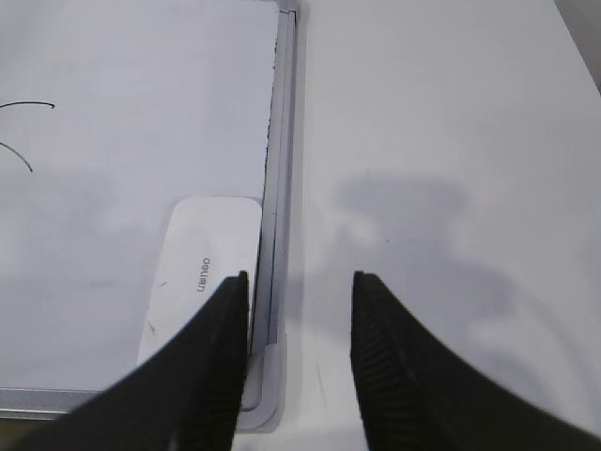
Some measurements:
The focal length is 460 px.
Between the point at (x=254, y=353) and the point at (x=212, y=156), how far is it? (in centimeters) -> The direct distance between the point at (x=212, y=156) and the point at (x=254, y=353) works out to 17.2 cm.
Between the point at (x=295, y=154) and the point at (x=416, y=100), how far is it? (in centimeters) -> The direct distance between the point at (x=416, y=100) and the point at (x=295, y=154) works out to 13.6 cm.
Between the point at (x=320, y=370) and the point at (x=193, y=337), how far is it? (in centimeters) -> The direct distance between the point at (x=193, y=337) and the point at (x=320, y=370) works out to 23.2 cm.
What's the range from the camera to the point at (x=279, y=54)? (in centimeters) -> The distance between the lens and the point at (x=279, y=54) is 46.4 cm.
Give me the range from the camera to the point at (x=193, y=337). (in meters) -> The point at (x=193, y=337) appears at a camera distance of 0.086 m.
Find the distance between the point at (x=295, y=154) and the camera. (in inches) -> The estimated depth of the point at (x=295, y=154) from the camera is 15.8 in.
